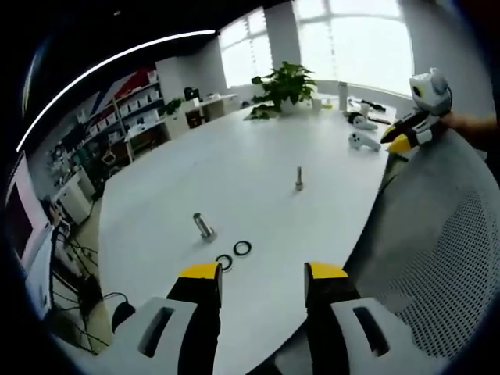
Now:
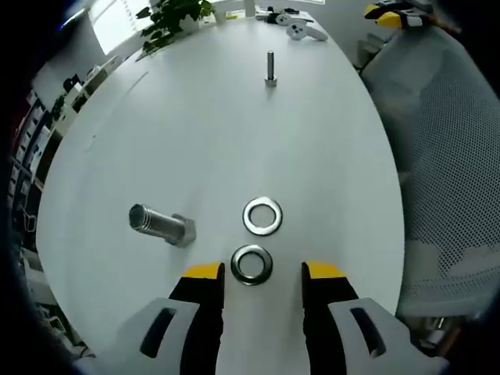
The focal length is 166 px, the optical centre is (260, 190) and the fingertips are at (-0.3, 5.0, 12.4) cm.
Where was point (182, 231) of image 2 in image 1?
[209, 235]
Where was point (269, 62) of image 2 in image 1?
[298, 173]
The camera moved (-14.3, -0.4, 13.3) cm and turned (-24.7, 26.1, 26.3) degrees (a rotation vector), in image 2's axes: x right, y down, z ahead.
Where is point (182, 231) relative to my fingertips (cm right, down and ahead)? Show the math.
In image 1: (209, 235)
Lens distortion: too large to triangulate
Depth ~ 13.1 cm
Right of the camera ~ -6.9 cm
Down from the camera ~ 3.6 cm
From the fingertips = (right, down, depth) - fingertips = (-6.9, 3.6, 13.1) - (-0.3, 5.0, 12.4) = (-6.6, -1.4, 0.7) cm
Between the fingers? no
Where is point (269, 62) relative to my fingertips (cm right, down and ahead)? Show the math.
In image 1: (298, 173)
Lens distortion: large, but it mostly cancels out here
Corrected for the turn = (298, 173) rotated by (24.7, -26.1, -26.3) degrees = (190, 93)
Shift in x = 190 - 269 = -79 px
Pixels from centre = 190 - 260 = -70 px
Depth = (focal length * move right - pixels from centre * move ahead) / shift = (166 * (-14.3) - (-70) * 13.3) / (-79) = (-2373.8 - (-931)) / (-79) = -1442.8 / (-79) = 18.3 cm
Right of the camera ~ 1.3 cm
Down from the camera ~ -18.2 cm
From the fingertips = (right, down, depth) - fingertips = (1.3, -18.2, 18.3) - (-0.3, 5.0, 12.4) = (1.6, -23.2, 5.9) cm
Between the fingers? no
